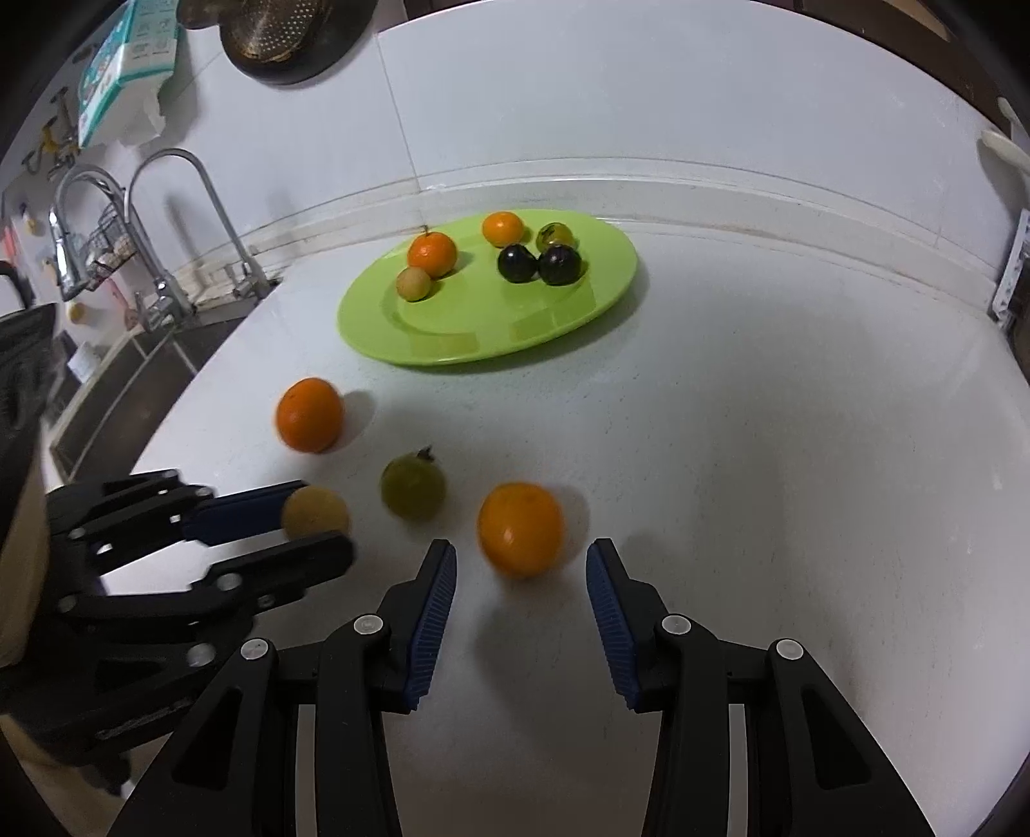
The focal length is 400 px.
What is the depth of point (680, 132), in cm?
24.9
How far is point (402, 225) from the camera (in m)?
0.385
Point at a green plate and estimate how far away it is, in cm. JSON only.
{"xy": [474, 315], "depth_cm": 24.7}
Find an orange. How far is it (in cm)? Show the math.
Pixel: (520, 527)
Endpoints: (520, 483), (520, 577)
Apparent span = 577 - 483 = 94 px
Actual span: about 3.2 cm
Depth = focal length * actual span / apparent span = 400 * 3.2 / 94 = 13.6 cm
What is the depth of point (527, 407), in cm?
19.5
